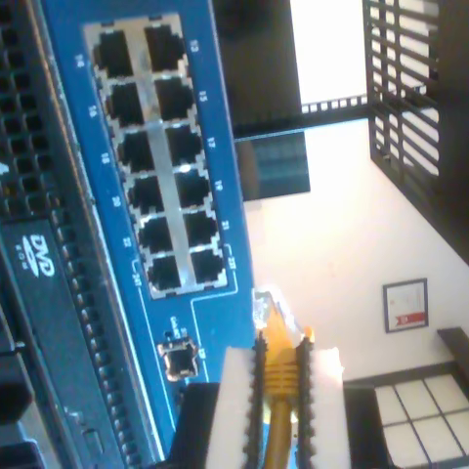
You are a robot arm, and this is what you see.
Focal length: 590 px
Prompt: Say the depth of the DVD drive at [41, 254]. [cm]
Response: about 17.4 cm

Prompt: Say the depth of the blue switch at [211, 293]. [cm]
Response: about 20.2 cm

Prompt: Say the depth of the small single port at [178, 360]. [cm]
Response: about 21.0 cm

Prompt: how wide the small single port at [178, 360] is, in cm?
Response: about 1.3 cm

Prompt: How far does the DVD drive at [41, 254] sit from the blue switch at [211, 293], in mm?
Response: about 55 mm

